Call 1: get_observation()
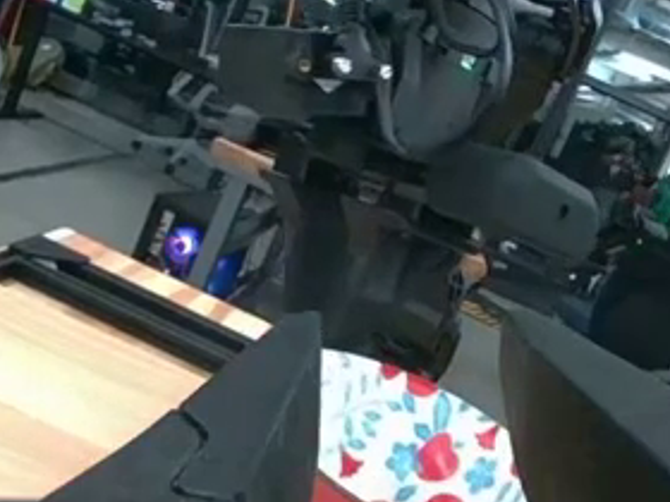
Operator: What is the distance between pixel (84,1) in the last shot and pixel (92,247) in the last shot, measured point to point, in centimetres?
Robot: 345.1
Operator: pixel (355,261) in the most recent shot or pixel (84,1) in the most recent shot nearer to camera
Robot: pixel (355,261) in the most recent shot
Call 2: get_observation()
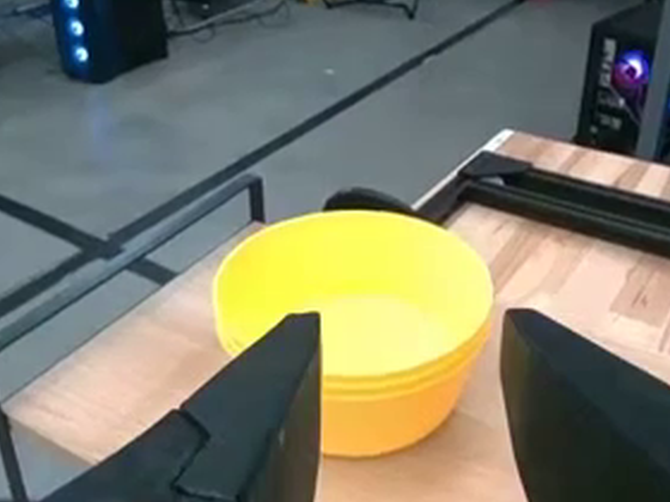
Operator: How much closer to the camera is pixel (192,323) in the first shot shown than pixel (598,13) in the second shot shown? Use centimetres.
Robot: 337.9
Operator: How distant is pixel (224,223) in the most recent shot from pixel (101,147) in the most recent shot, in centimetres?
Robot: 76.1
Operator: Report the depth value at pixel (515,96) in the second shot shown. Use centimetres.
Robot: 319.8
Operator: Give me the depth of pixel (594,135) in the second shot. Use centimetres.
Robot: 264.7
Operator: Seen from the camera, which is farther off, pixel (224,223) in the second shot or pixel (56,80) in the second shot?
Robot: pixel (56,80) in the second shot
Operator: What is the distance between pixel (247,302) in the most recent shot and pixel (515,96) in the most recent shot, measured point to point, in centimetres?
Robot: 302.6
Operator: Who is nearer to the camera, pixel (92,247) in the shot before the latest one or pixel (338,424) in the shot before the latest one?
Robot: pixel (338,424) in the shot before the latest one
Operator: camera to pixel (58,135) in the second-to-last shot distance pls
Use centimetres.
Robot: 436.9
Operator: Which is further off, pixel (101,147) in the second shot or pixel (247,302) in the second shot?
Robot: pixel (101,147) in the second shot
